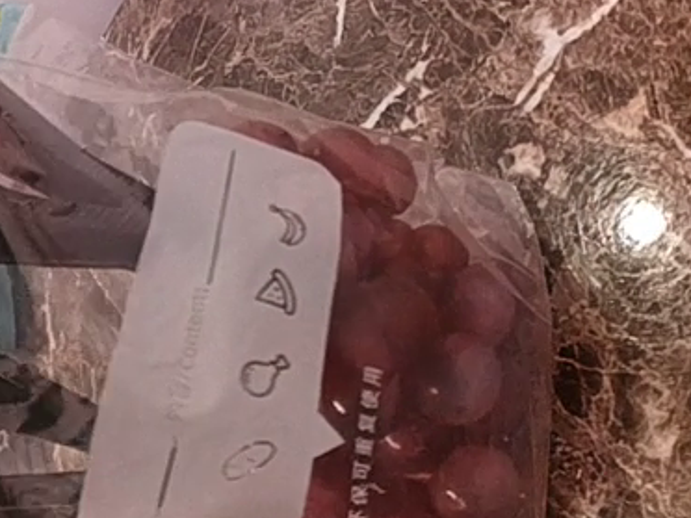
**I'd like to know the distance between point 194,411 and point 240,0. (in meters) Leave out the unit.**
0.319

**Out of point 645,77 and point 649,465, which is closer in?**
point 649,465

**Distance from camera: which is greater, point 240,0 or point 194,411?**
point 240,0

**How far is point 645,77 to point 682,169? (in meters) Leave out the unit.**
0.033

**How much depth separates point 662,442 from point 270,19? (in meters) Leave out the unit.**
0.191

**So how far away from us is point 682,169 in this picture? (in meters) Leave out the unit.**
0.153

